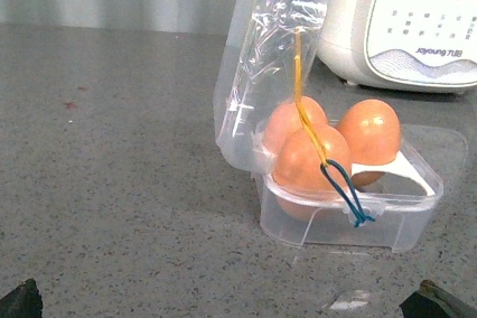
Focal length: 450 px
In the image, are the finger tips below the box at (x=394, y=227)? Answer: Yes
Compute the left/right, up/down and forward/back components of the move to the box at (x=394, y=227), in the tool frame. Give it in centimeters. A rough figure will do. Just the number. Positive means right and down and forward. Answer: (+11, +7, +13)
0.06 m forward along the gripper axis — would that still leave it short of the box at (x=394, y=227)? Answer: Yes
